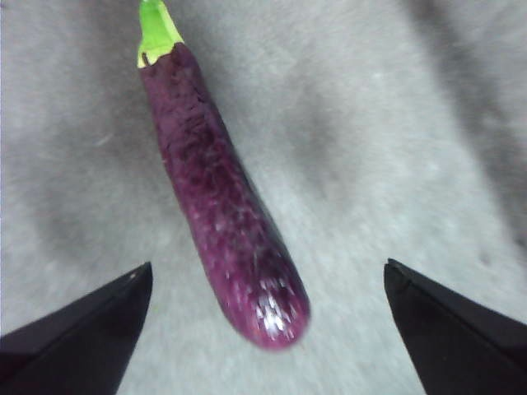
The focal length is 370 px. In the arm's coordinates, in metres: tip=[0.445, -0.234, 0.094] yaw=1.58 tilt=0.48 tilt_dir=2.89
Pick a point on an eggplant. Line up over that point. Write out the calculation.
Eggplant: at (251, 273)
Going straight down, the gripper lands at: (258, 265)
Gap right in the picture: about -0.003 m
Gap up in the picture: about -0.003 m
Picture right, in the arm's axes = (cos(yaw), sin(yaw)) = (cos(1.58), sin(1.58)) = (-0.009, 1.000)
Picture up, in the arm's axes = (-sin(yaw), cos(yaw)) = (-1.000, -0.009)
Move = gap right * picture right + gap up * picture up = -0.003 * (-0.009, 1.000) + (-0.003) * (-1.000, -0.009) = (0.003, -0.003) m
Goal = tip + move = (0.445, -0.234) + (0.003, -0.003) = (0.448, -0.237) m
Distance to move = sqrt(0.003^2 + (-0.003)^2) = 0.004 m
Lined up before moving (within 0.02 m)? 0.004 < 0.02, so yes
